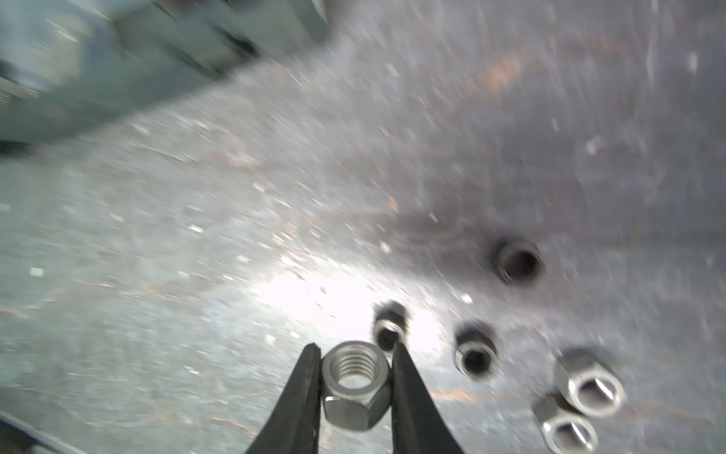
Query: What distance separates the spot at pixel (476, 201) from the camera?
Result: 0.138m
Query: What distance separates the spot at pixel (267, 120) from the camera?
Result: 0.158m
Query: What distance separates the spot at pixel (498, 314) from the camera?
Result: 0.142m
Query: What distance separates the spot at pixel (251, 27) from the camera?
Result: 0.107m
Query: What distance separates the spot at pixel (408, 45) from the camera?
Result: 0.136m
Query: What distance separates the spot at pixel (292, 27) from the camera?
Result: 0.114m
